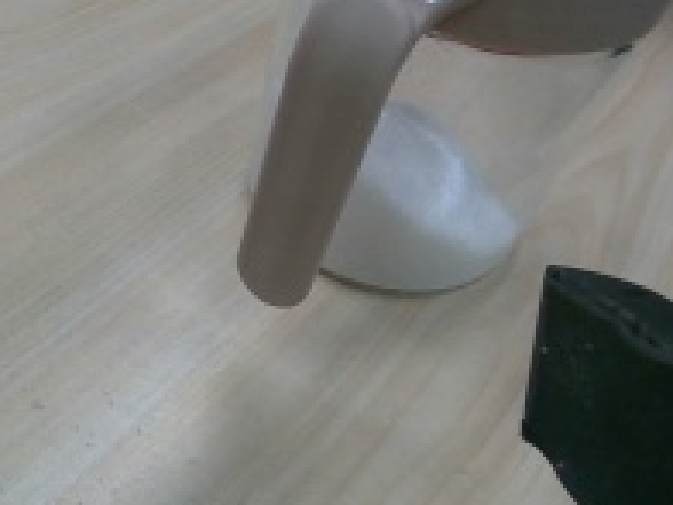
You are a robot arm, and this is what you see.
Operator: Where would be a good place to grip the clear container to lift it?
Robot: by its brownish-grey handle
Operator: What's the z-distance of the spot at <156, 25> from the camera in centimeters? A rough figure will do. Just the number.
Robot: 26
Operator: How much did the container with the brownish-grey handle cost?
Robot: The photo doesn't show its price, so I can't tell.
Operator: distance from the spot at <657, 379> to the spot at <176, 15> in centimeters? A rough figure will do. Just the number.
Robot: 23
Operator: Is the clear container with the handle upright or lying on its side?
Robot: upright
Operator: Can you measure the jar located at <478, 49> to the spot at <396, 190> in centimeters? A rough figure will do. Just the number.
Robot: 4
